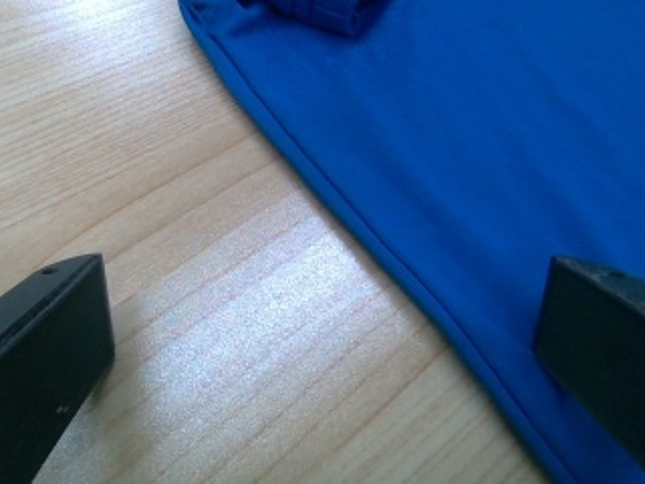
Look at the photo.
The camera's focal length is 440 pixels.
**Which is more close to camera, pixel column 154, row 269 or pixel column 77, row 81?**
pixel column 154, row 269

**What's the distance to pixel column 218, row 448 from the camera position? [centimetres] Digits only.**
8.6

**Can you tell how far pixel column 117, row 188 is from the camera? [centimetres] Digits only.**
11.1

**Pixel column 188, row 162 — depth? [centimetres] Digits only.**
11.6

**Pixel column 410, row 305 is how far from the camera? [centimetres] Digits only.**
10.4

